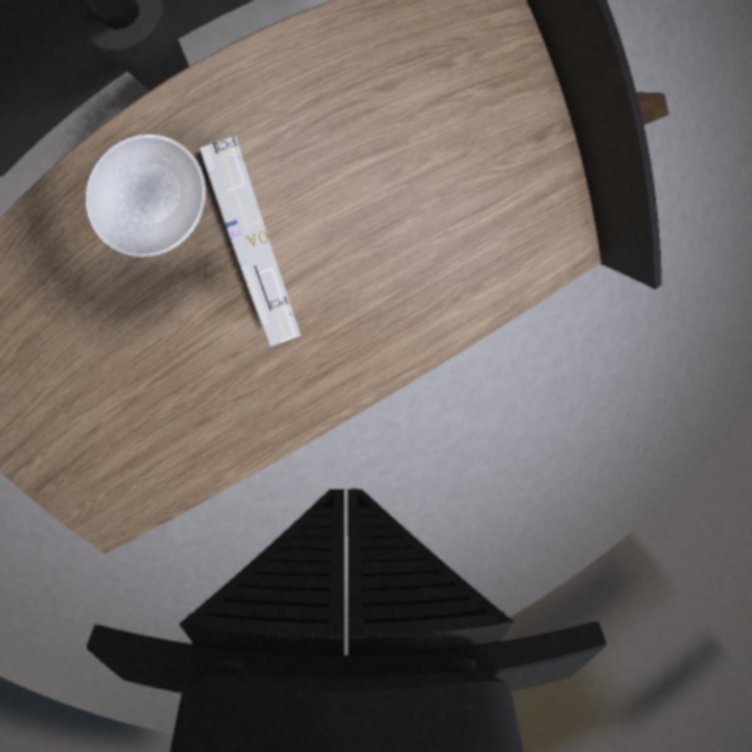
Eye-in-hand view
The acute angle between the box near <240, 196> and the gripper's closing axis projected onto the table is 77°.
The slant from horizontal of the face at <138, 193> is 0°.
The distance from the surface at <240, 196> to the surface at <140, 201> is 13.8 centimetres.
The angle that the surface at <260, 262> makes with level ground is 0°.
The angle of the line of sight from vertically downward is 36°.
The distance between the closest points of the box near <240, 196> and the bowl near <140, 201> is 0.8 centimetres.
